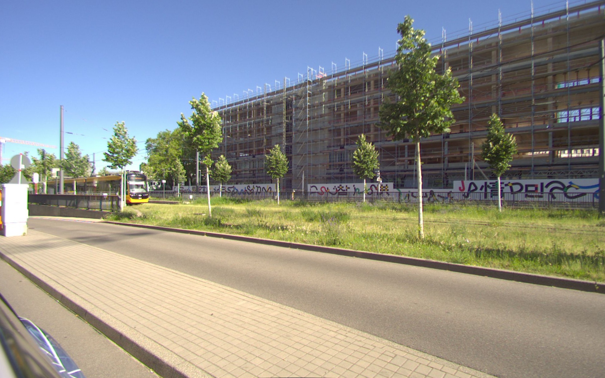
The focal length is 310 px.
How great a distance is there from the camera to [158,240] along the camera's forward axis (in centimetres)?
1020

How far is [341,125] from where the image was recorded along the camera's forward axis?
50.3 metres

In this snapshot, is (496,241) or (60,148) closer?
(496,241)

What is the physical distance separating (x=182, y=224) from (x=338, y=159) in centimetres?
4076

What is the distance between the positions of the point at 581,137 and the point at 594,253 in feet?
131

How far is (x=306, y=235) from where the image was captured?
30.1ft

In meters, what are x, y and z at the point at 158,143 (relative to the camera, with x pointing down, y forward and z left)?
(-10.78, 78.00, 34.67)

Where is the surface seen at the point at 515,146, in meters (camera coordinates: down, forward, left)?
(-2.53, 19.84, -13.72)

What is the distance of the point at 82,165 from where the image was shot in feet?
90.1

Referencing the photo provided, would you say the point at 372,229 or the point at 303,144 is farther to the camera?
the point at 303,144

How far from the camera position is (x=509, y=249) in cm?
718

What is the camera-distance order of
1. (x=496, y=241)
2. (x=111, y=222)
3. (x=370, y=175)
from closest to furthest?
(x=496, y=241) < (x=111, y=222) < (x=370, y=175)

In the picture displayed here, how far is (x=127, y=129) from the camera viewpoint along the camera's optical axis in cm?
2171

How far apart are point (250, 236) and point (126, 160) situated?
15.5 meters

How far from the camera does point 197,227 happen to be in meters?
12.6

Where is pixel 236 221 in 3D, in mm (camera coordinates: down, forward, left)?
(1657, 15851, 3094)

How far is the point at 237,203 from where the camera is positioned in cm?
3581

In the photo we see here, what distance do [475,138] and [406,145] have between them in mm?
8408

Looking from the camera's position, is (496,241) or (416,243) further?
(496,241)

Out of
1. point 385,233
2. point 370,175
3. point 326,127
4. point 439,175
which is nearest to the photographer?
point 385,233

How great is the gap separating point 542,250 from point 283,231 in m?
7.18

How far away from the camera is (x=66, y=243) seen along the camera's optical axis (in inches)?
369

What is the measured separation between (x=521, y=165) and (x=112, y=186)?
46.6 metres
